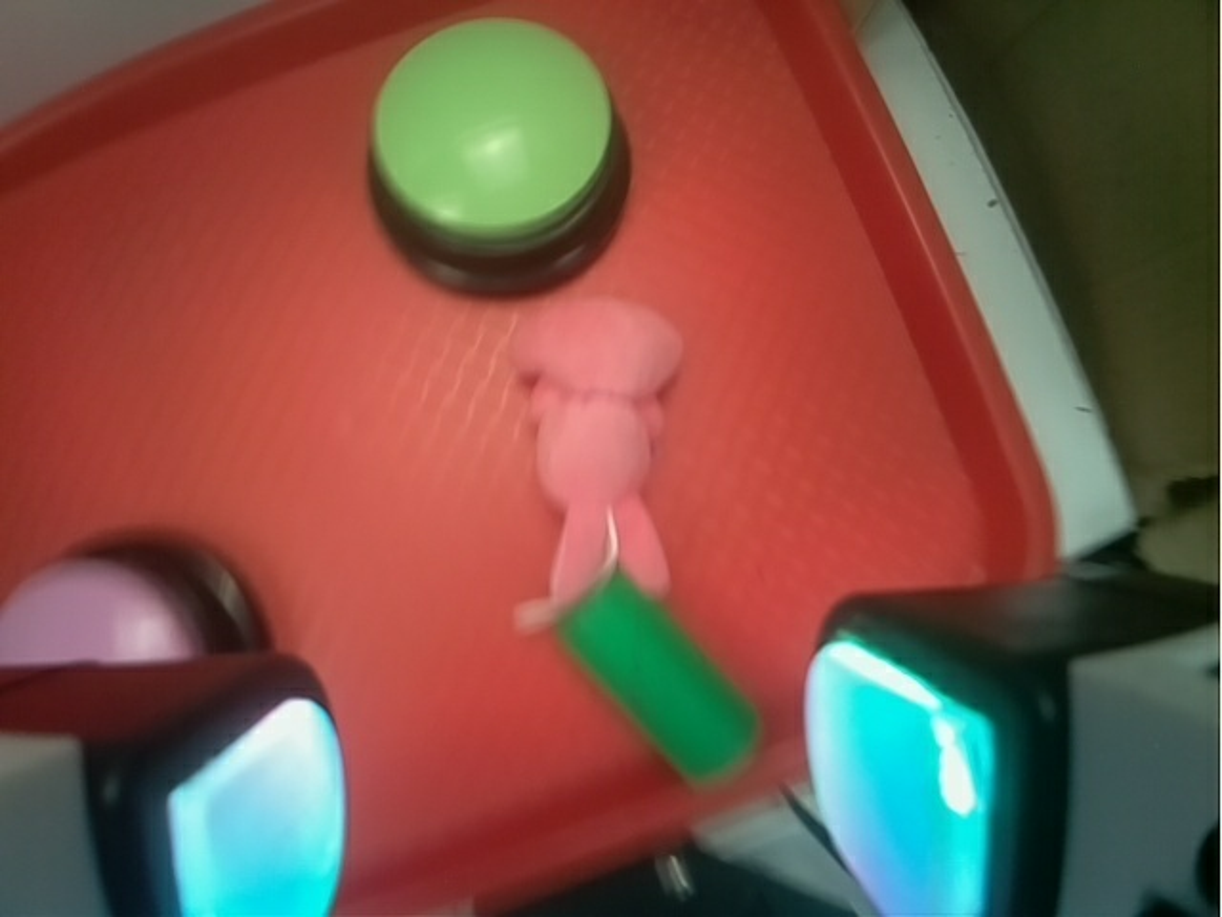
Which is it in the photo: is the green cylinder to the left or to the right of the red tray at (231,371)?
right

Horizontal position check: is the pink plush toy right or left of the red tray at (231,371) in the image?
right

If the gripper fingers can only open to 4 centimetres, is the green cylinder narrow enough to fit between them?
Yes

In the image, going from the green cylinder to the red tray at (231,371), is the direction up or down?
up

